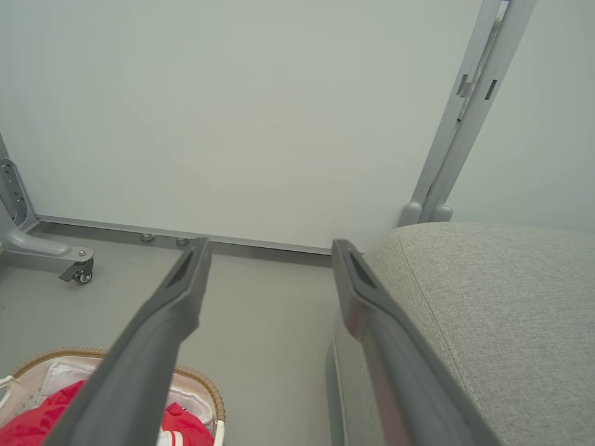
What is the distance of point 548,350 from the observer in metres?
0.264

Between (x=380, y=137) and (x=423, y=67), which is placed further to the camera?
(x=380, y=137)

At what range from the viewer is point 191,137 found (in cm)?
62.5

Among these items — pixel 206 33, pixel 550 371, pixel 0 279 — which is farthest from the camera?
pixel 0 279

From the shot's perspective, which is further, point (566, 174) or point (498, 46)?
point (566, 174)

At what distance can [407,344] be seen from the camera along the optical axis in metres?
0.072

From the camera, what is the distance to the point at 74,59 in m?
0.530

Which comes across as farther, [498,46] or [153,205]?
[153,205]

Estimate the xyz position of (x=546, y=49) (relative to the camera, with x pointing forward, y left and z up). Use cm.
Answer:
(55.2, -43.2, 30.1)

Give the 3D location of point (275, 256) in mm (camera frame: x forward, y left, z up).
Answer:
(851, 62, -93)

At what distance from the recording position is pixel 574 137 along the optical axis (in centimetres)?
63.7

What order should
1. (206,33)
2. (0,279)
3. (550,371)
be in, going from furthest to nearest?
(0,279) → (206,33) → (550,371)

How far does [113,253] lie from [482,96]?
2.999 feet

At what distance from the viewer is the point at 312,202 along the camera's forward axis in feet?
2.348

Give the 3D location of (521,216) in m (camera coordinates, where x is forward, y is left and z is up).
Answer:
(0.735, -0.504, 0.015)

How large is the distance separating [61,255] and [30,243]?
7.4cm

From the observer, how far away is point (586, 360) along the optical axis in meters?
0.254

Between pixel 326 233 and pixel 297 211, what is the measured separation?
9.4 cm

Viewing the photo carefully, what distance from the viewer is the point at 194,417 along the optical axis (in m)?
0.378

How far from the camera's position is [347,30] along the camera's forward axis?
53.1 cm

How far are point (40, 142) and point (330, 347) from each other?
2.593 feet

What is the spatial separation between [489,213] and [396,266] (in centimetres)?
46.9

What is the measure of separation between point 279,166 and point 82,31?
458mm
